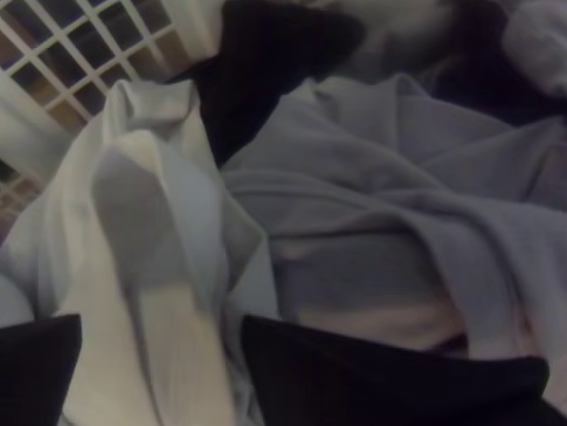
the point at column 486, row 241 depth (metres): 0.113
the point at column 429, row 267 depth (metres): 0.119
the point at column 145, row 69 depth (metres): 0.239
